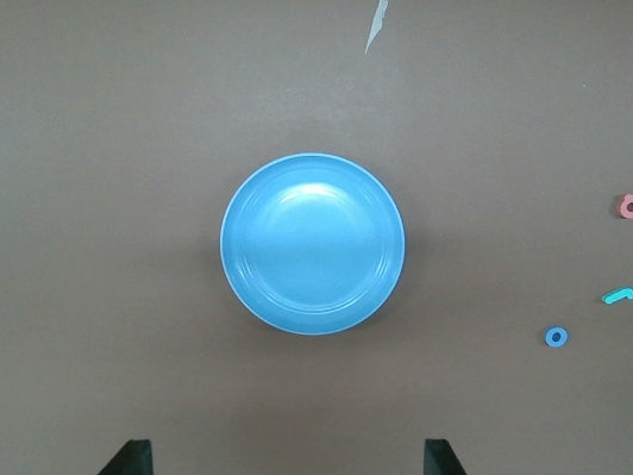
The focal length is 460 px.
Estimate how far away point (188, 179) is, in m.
0.507
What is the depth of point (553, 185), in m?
0.503
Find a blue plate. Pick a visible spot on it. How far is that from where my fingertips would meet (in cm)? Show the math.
Where the fingertips would meet: pixel (290, 449), depth ≈ 16.4 cm
Blue plate: pixel (313, 237), depth ≈ 51.2 cm
Forward = object depth − fingertip depth = 51.2 − 16.4 = 34.8 cm
Right of the fingertips ≈ 0.4 cm
Down from the fingertips ≈ -10.4 cm
Total distance = √(forward² + right² + down²) = √(34.8² + 0.4² + (-10.4)²) = 36.3 cm
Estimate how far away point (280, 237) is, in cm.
51.3
